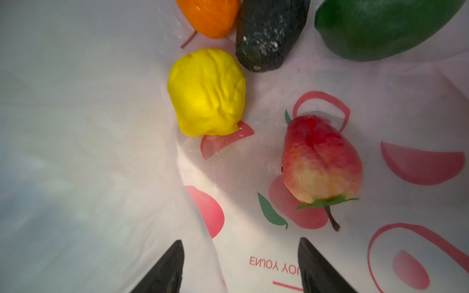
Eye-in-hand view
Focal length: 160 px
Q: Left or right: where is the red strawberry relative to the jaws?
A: Right!
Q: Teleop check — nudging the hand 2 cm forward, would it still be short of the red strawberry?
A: yes
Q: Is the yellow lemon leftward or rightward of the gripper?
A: It's left for the yellow lemon.
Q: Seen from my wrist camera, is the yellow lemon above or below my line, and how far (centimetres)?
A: Offset is 6.9 cm up.
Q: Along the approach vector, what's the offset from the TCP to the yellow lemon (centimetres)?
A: Estimated 6.8 cm.
